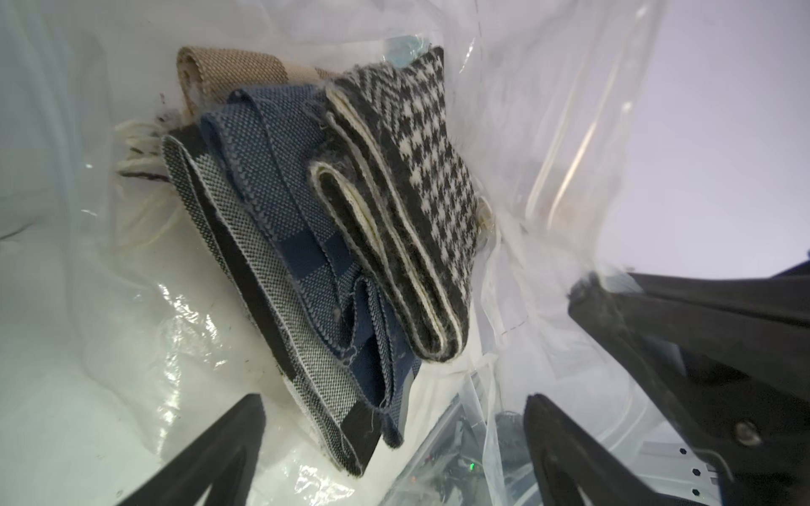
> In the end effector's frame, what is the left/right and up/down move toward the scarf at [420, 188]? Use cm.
right 1.4 centimeters, up 3.4 centimeters
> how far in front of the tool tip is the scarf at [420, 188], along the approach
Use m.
0.131 meters
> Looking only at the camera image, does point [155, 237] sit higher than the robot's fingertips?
yes
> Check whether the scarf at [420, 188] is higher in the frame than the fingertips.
yes
